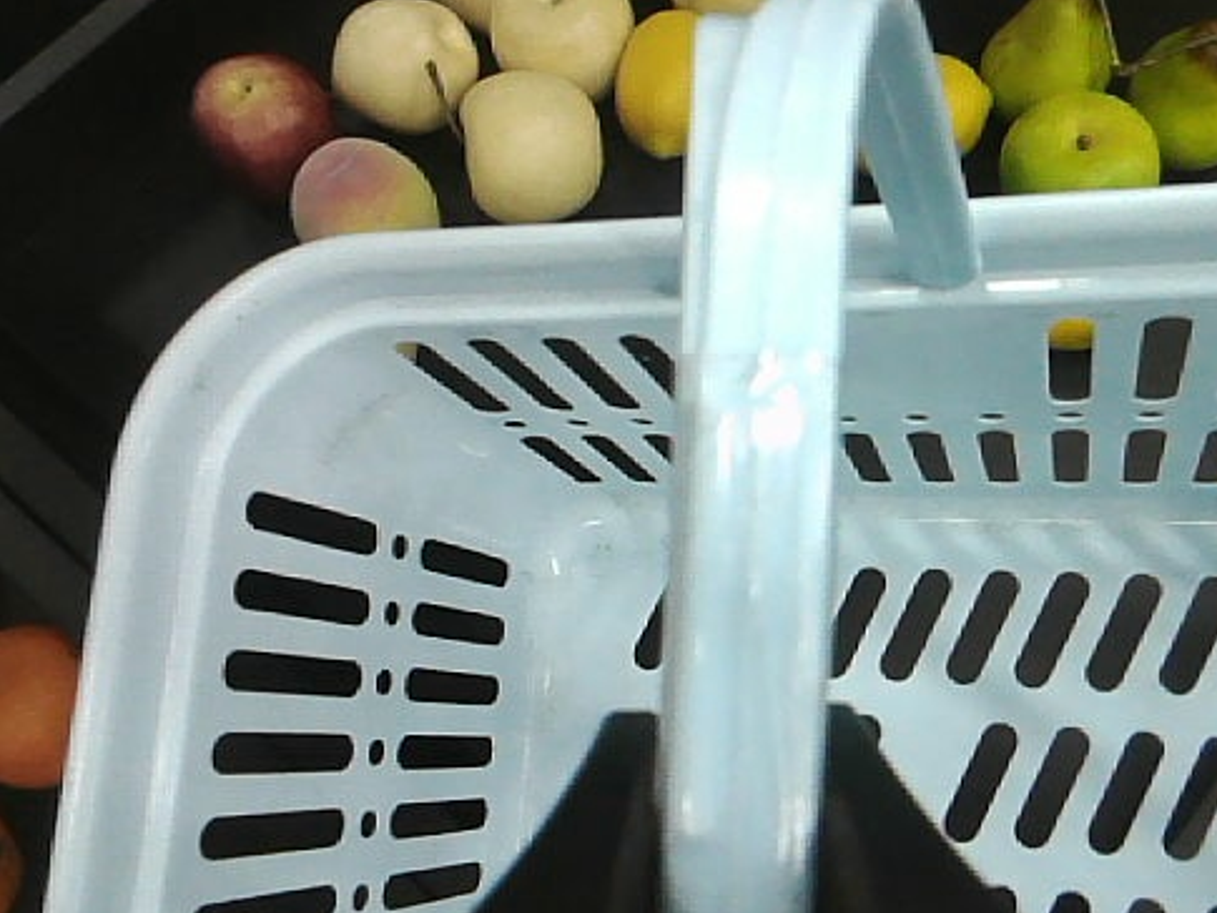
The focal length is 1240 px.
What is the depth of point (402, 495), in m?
0.298
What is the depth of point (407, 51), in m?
0.667
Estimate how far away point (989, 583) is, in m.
0.343
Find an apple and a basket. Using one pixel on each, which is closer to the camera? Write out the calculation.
Apple: at (259, 109), depth ≈ 66.3 cm
Basket: at (1185, 603), depth ≈ 32.7 cm
Compare the depths: 32.7 < 66.3
Closer to the camera: basket
